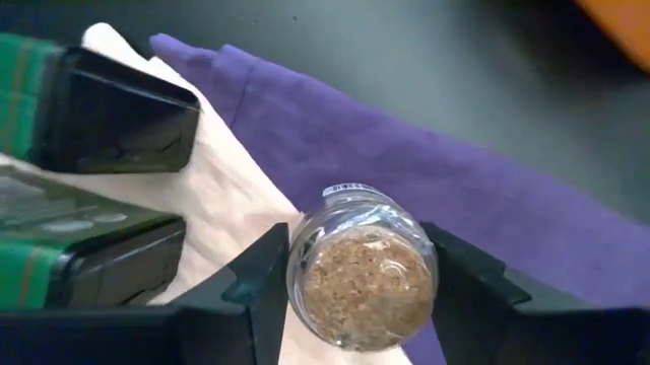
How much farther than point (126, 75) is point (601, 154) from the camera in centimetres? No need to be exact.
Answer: Point (601, 154) is 4 centimetres farther back.
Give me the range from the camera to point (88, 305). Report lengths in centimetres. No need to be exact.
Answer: 10 centimetres or so.
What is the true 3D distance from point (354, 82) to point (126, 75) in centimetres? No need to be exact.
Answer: It comes to 8 centimetres.
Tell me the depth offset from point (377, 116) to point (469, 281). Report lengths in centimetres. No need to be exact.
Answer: Approximately -6 centimetres.
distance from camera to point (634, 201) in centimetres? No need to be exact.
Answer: Roughly 14 centimetres.
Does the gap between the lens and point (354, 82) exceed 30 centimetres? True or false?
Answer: False.
